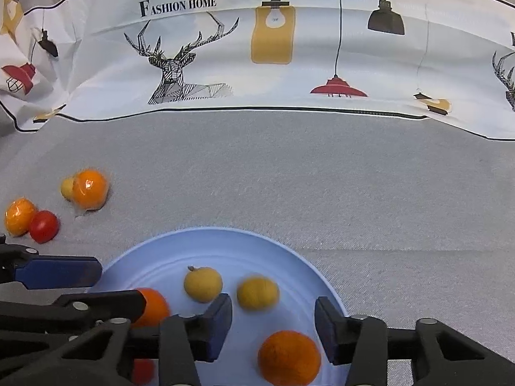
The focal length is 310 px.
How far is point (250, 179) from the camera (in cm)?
30.2
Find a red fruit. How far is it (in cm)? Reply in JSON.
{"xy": [43, 227], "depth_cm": 24.2}
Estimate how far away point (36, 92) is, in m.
0.37
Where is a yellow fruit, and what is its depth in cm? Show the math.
Pixel: (203, 283)
Edge pixels: (183, 283), (222, 285)
Span in pixels = √((222 - 183)² + (285 - 283)²) = 39 px
True span ≈ 2.8 cm
Distance = focal length · true span / span in pixels = 310 · 2.8 / 39 = 22.3 cm
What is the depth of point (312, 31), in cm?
39.0
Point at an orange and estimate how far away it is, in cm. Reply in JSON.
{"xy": [21, 212], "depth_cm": 24.2}
